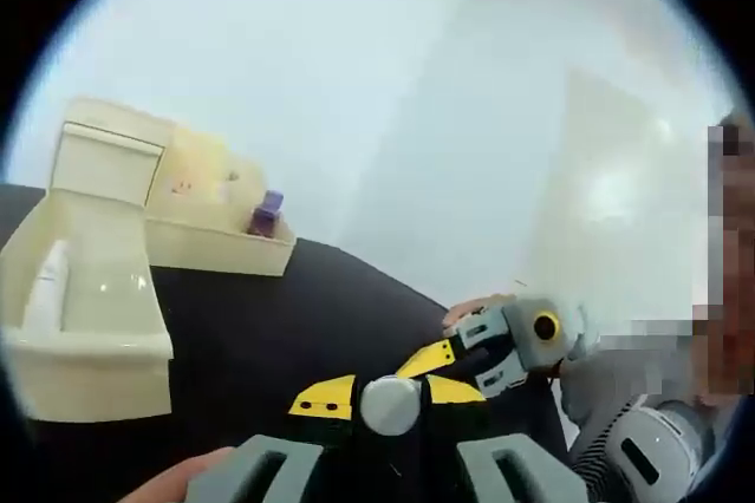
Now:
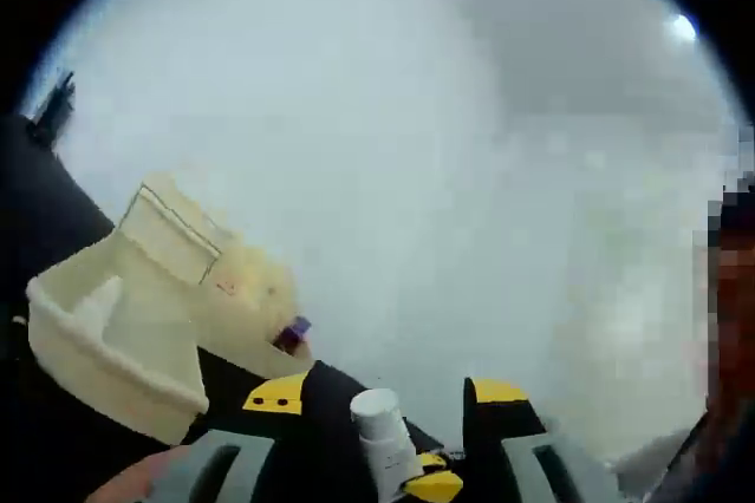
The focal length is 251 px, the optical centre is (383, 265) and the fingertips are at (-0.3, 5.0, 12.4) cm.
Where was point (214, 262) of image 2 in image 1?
[159, 162]
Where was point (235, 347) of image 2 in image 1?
[202, 251]
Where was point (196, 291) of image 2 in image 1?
[146, 206]
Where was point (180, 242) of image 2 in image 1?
[117, 158]
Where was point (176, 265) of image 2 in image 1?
[119, 187]
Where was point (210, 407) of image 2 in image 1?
[176, 349]
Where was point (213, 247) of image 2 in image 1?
[153, 145]
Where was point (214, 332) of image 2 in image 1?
[175, 244]
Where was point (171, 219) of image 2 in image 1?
[103, 138]
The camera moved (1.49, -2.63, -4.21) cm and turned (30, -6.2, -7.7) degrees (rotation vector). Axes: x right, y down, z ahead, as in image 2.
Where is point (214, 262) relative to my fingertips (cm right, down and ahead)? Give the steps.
In image 1: (159, 162)
Lens distortion: too large to triangulate
Depth by eye ≈ 24.3 cm
Right of the camera ≈ -19.6 cm
Down from the camera ≈ -0.4 cm
From the fingertips = (right, down, depth) − fingertips = (-19.6, -0.4, 24.3) − (-0.3, 5.0, 12.4) = (-19.3, -5.4, 11.9) cm
Would the fingertips close on that exact spot? no
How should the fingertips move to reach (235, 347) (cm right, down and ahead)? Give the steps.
In image 1: (202, 251)
Lens distortion: too large to triangulate
Depth by eye ≈ 27.6 cm
Right of the camera ≈ -19.4 cm
Down from the camera ≈ 10.8 cm
From the fingertips = (right, down, depth) − fingertips = (-19.4, 10.8, 27.6) − (-0.3, 5.0, 12.4) = (-19.1, 5.8, 15.2) cm
Would the fingertips close on that exact spot? no
